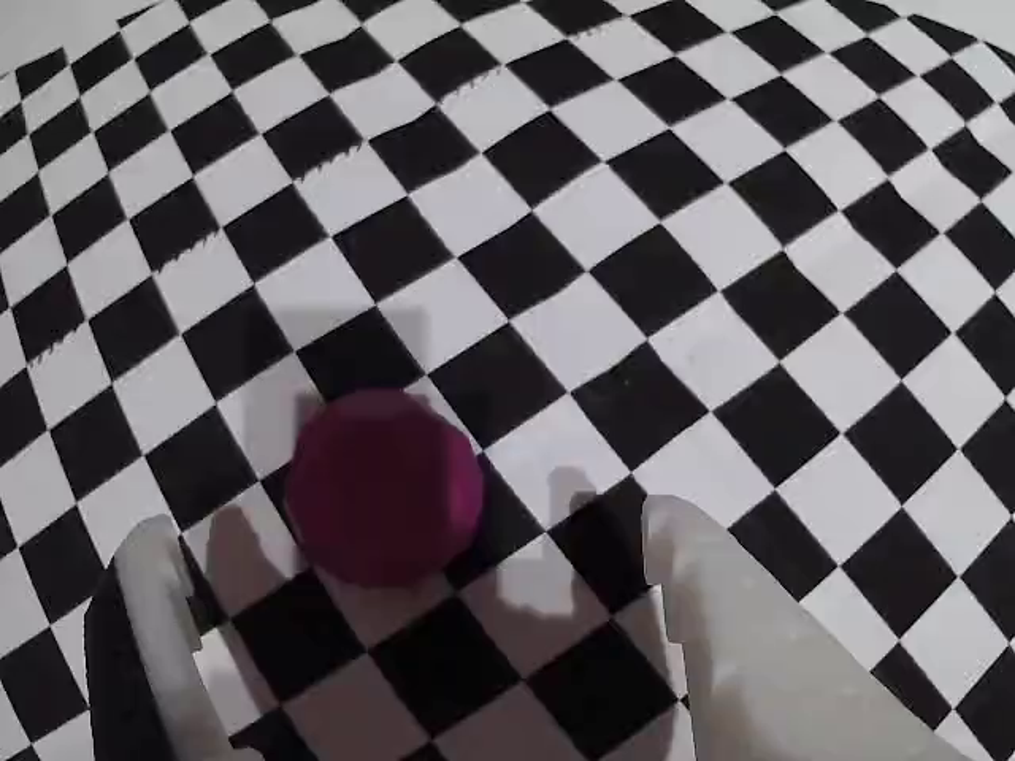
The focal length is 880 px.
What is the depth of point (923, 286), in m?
0.188
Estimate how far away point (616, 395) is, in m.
0.172
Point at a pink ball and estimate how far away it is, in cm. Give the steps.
Location: (386, 476)
Opposite edges: (384, 390), (384, 585)
Size in the image = 585 - 390 = 195 px
True size ~ 3.2 cm
Depth = focal length * true size / size in the image = 880 * 3.2 / 195 = 14.4 cm
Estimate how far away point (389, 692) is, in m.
0.145
